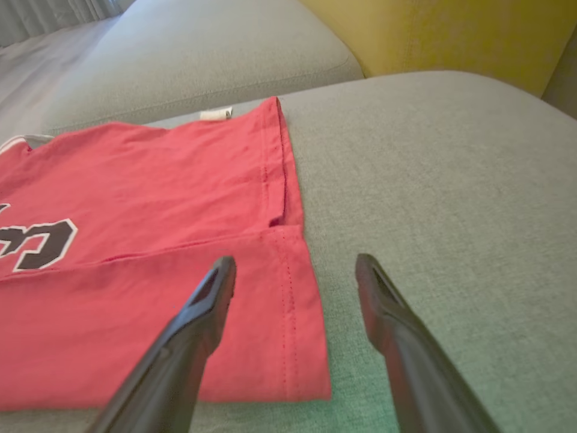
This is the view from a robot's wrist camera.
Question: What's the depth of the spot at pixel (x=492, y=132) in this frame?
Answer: About 249 mm.

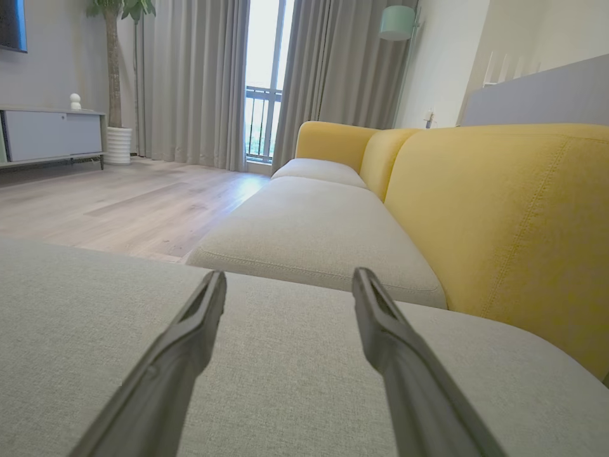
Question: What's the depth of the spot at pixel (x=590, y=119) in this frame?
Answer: About 849 mm.

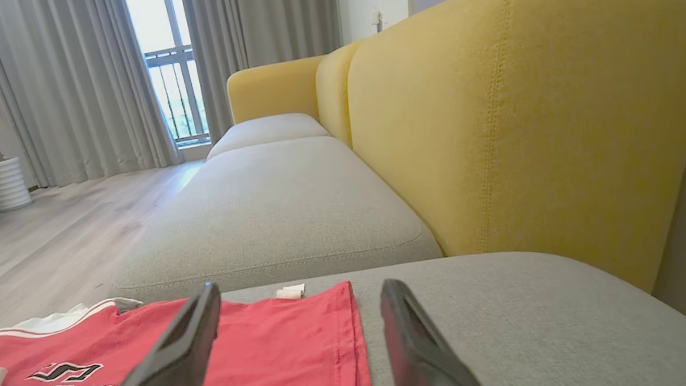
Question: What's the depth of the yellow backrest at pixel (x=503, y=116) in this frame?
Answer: About 557 mm.

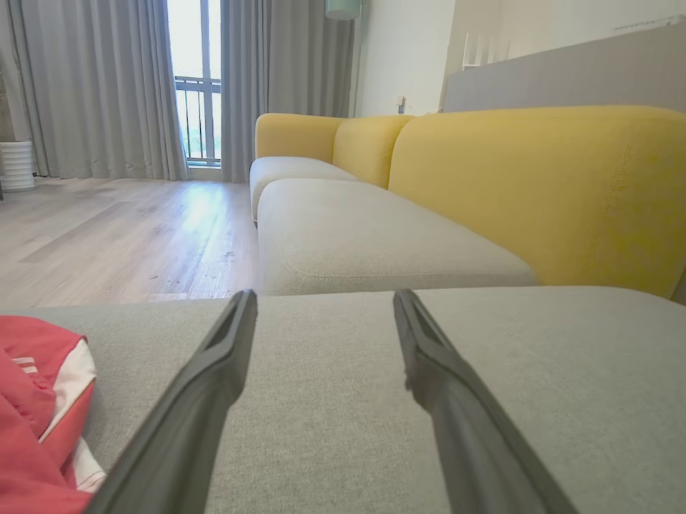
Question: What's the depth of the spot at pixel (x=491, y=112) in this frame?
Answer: About 1131 mm.

